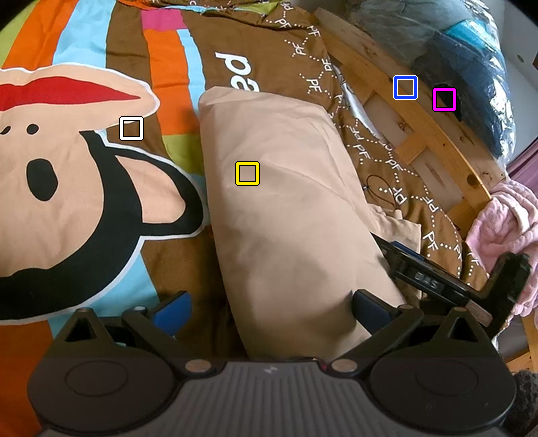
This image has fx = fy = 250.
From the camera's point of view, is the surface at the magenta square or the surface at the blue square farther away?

the surface at the blue square

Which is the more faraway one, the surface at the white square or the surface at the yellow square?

the surface at the white square

